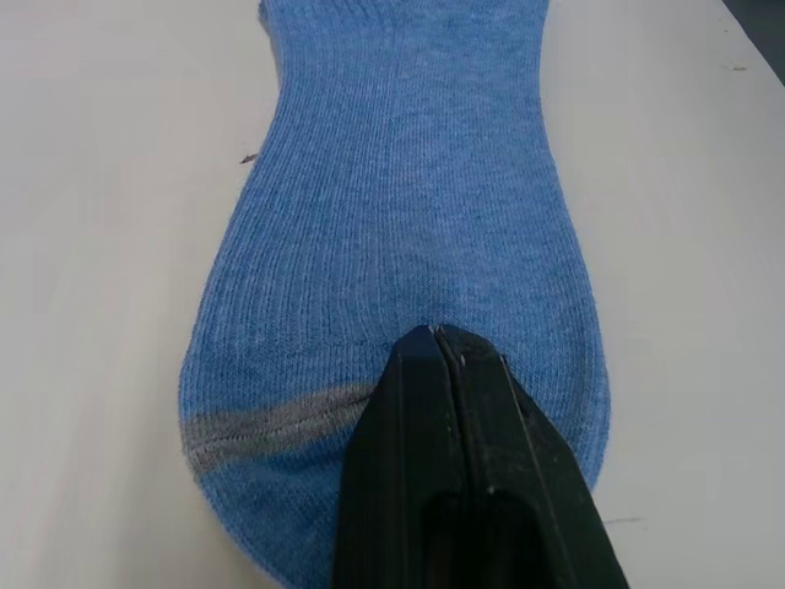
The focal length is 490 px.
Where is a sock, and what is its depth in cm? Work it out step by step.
Location: (401, 207)
Opposite edges: (200, 309), (578, 248)
Span in pixels = sqrt((578 - 200)^2 + (309 - 248)^2) = 383 px
True span ≈ 8.5 cm
Depth = focal length * true span / span in pixels = 490 * 8.5 / 383 = 10.9 cm
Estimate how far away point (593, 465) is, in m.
0.086
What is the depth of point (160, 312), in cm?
12.3
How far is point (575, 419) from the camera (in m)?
0.089
